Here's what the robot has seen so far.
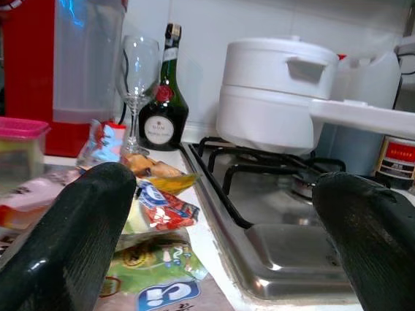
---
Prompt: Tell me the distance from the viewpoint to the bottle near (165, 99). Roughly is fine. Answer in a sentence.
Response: It's 56 cm away.

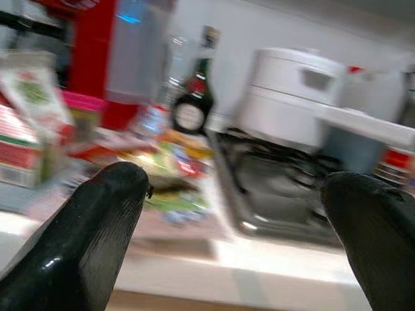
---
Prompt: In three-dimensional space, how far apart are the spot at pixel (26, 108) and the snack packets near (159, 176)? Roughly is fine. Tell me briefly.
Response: approx 13 cm

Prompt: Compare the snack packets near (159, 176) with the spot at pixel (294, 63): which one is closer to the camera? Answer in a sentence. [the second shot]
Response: That would be the snack packets near (159, 176).

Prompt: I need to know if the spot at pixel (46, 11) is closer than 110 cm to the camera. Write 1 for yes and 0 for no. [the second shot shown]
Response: 1

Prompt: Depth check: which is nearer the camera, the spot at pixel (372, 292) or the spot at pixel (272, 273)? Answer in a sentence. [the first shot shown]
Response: The spot at pixel (372, 292) is closest.

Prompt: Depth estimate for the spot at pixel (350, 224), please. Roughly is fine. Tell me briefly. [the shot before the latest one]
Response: Approximately 8 cm.

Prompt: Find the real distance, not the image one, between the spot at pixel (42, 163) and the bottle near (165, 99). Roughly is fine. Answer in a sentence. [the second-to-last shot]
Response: My estimate is 29 cm.

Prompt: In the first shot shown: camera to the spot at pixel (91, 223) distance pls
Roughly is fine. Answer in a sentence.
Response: It's 7 cm away.

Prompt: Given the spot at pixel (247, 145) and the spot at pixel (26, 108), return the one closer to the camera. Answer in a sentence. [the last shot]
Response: The spot at pixel (26, 108) is the nearer one.

